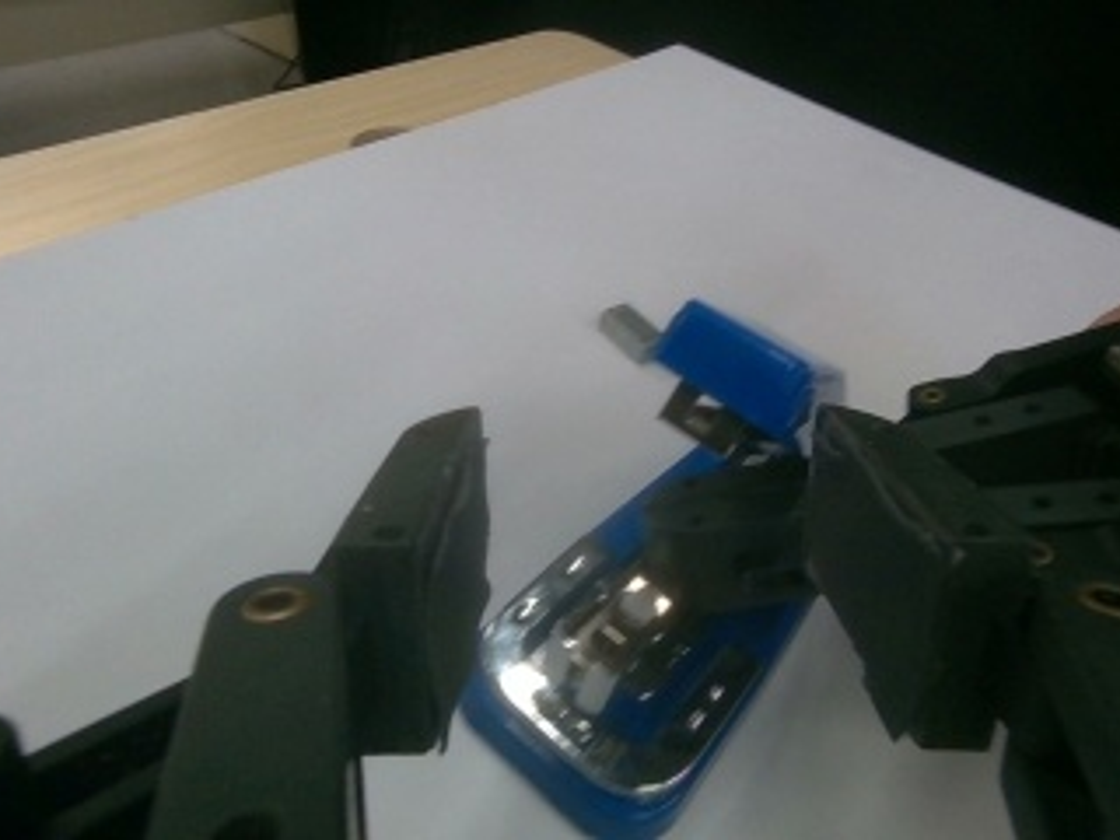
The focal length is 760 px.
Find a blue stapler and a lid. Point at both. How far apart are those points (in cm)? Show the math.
Blue stapler: pixel (656, 673), depth ≈ 15.8 cm
Lid: pixel (733, 365), depth ≈ 14.9 cm
Offset in the image plane ≈ 6.5 cm
Depth offset = 15.8 - 14.9 = 0.9 cm
Total distance = √(offset in the image plane² + depth offset²) = √(6.5² + 0.9²) = 6.6 cm
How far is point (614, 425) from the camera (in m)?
0.248
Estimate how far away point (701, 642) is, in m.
0.174
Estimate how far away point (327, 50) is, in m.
1.319
